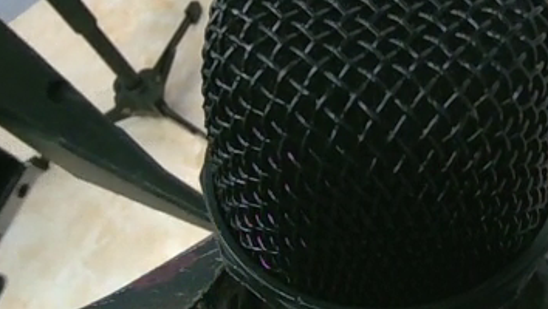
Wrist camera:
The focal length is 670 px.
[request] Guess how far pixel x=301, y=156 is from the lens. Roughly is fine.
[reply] about 8 centimeters
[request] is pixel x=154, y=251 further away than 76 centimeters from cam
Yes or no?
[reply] no
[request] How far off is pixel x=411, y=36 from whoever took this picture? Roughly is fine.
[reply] about 7 centimeters
